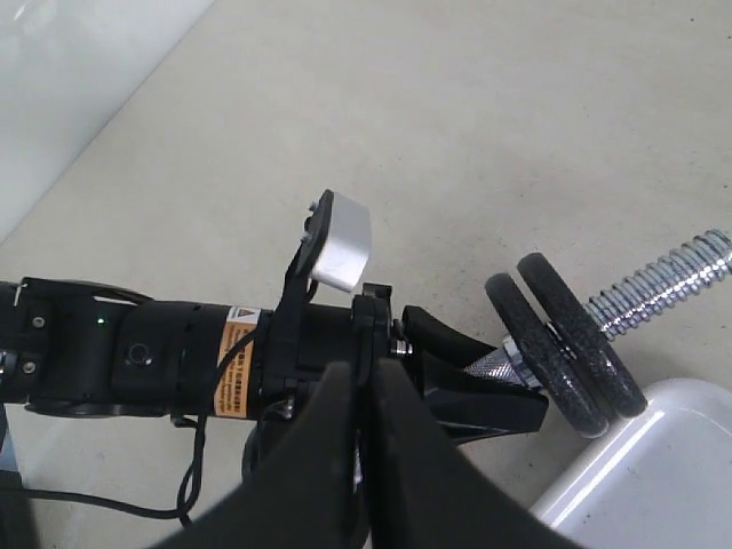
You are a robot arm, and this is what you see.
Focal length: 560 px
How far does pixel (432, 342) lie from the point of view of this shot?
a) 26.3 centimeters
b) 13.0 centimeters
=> a
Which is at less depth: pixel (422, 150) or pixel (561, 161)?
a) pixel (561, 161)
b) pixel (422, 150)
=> a
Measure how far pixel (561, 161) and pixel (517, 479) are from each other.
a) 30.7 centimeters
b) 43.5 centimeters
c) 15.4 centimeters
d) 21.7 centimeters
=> d
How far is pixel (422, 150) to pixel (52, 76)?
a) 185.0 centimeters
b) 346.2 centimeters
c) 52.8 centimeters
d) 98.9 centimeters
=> c
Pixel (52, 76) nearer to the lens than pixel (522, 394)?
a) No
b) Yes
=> a
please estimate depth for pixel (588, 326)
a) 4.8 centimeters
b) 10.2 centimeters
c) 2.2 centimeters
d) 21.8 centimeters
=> d
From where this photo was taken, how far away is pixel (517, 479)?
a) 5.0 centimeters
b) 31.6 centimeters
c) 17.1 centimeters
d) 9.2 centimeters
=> b
